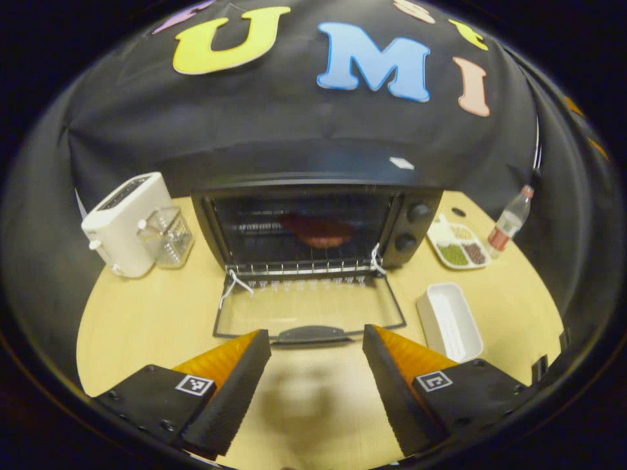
[request] Camera distance of the surface at <322, 114>? In meters, please. No need to be exact.
[reply] 0.47m
[request] Tell me which of the surface at <450, 166> and the black electric oven at <415, 196> sits nearer to the lens.
[reply] The black electric oven at <415, 196>
[request] does the camera sit more than 0.4m from the white rectangular tray at <450, 319>
[reply] No
[request] depth from camera for the surface at <322, 340>
In meters, please. No need to be exact.
[reply] 0.23m
[request] Camera distance of the surface at <332, 242>? In meters, please. No need to be exact.
[reply] 0.32m
[request] So how far away from us is the surface at <188, 273> in this picture? In meters, please. No need to be exact.
[reply] 0.36m
[request] From this vantage point, how far off is the surface at <290, 360>? In meters, please. No need to be exact.
[reply] 0.23m
[request] Please report the distance between the lens and the surface at <199, 213>. In meters, please. No need to be exact.
[reply] 0.26m
